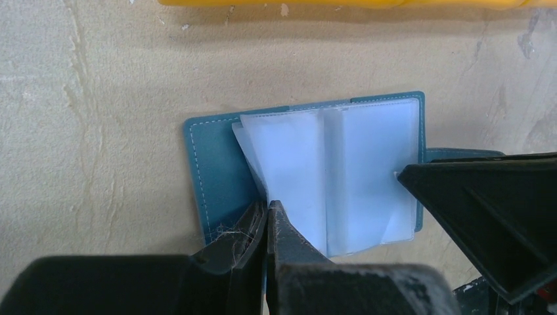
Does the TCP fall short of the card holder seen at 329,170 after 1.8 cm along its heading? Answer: Yes
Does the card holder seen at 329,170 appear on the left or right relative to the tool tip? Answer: right
